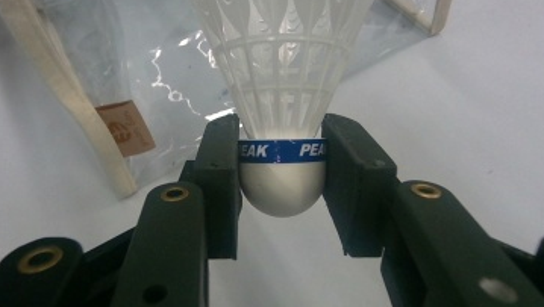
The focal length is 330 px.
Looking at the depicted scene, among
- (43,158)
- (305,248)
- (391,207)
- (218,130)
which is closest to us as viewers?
(391,207)

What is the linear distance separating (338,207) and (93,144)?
119 mm

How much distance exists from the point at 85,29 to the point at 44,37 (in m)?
0.149

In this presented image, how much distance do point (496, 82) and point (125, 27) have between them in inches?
10.68

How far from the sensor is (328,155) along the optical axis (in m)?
0.099

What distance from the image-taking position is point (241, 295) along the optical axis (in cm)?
16.0

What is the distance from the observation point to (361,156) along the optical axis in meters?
0.081

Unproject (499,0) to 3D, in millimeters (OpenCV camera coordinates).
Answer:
(180, -121, 266)

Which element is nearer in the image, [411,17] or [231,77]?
[231,77]

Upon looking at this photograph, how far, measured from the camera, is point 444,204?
0.071m

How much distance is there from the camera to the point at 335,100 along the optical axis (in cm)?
21.7

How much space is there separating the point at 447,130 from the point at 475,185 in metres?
0.037

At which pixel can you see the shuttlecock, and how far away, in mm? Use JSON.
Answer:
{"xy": [281, 82], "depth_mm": 90}

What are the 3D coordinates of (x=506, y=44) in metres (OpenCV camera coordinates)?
(0.168, -0.078, 0.242)

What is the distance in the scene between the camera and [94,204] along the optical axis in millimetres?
182

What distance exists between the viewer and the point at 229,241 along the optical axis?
81 mm

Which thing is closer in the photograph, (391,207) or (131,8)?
(391,207)

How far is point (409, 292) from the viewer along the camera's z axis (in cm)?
6.9
